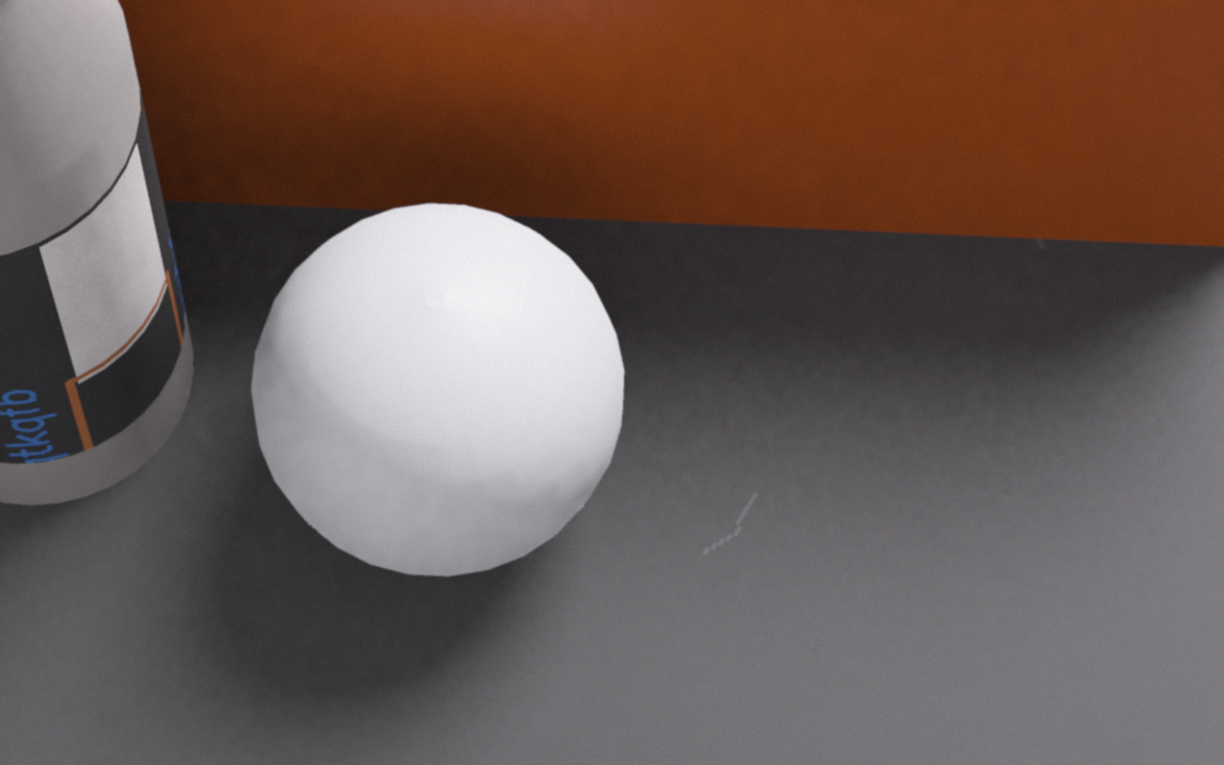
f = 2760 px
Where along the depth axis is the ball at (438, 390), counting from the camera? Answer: 0.39 m
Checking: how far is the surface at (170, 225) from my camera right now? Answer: 0.47 m
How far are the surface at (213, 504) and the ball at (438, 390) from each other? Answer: 0.07 m
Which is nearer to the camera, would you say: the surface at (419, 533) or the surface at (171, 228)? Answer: the surface at (419, 533)
